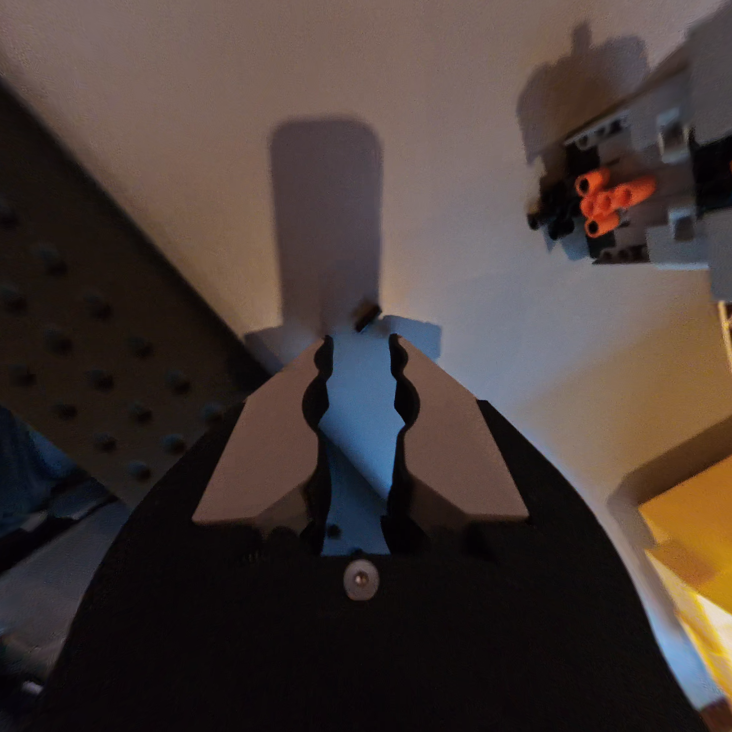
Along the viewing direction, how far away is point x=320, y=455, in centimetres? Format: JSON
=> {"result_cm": 7.7}
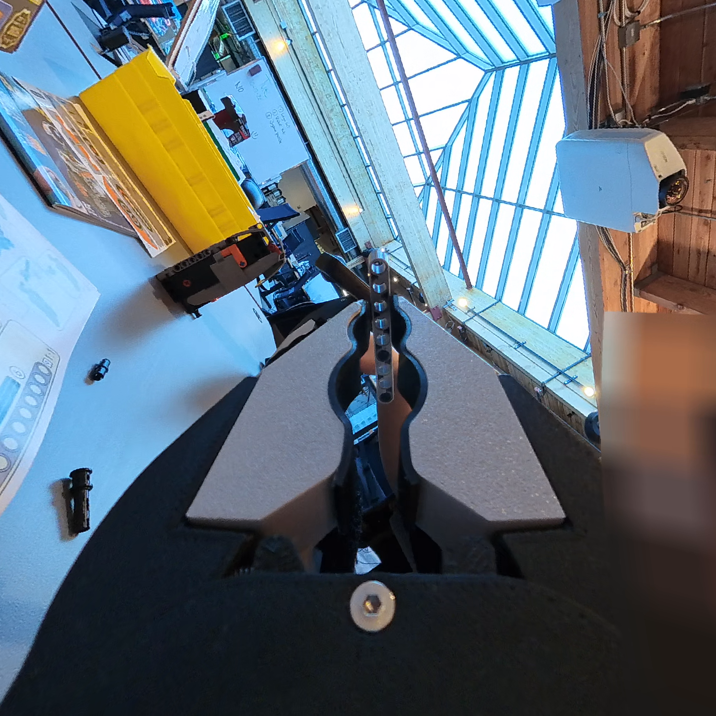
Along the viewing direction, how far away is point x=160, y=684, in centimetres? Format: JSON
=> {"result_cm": 4.8}
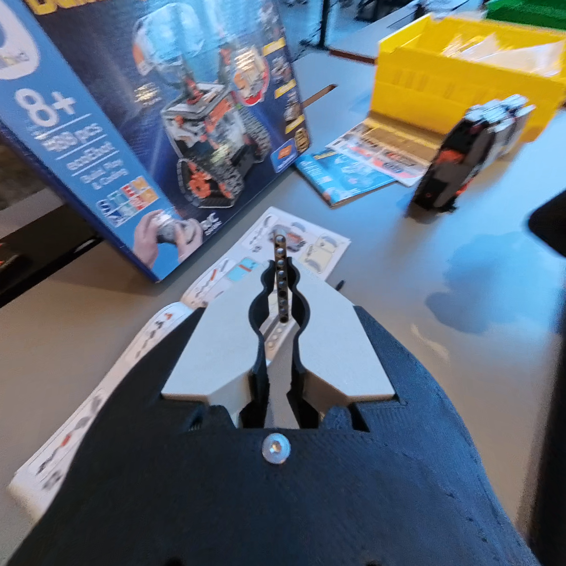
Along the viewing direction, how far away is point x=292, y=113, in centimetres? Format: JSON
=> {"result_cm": 33.8}
